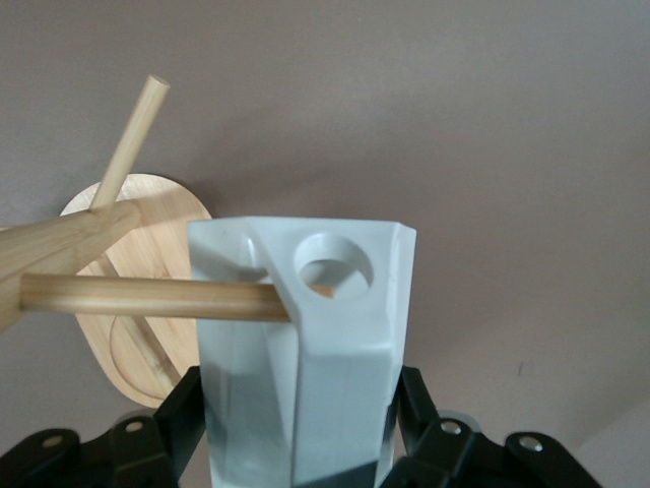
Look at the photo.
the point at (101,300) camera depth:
10.1 centimeters
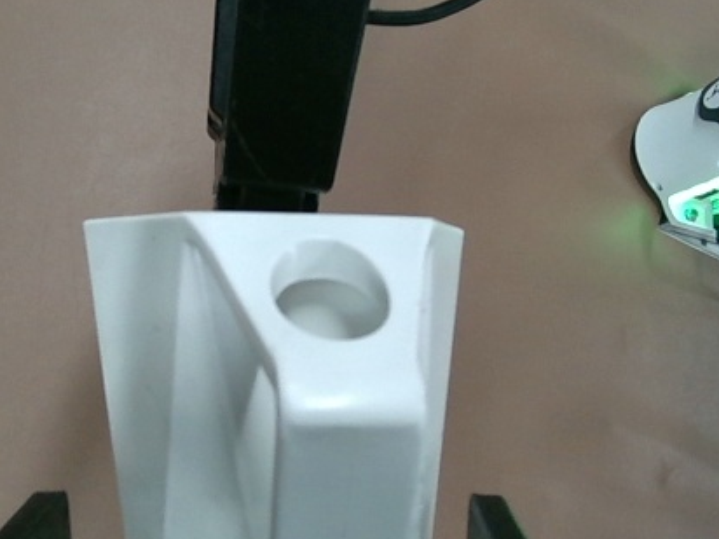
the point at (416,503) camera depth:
9.9 centimeters
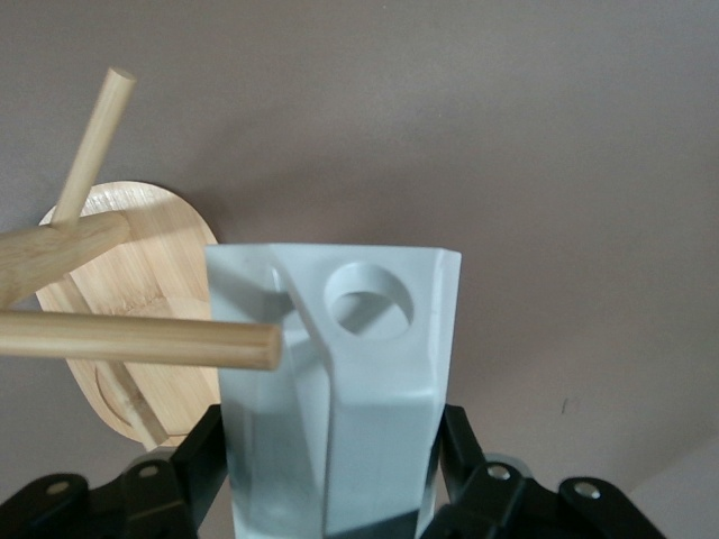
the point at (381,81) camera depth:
37.0 centimeters
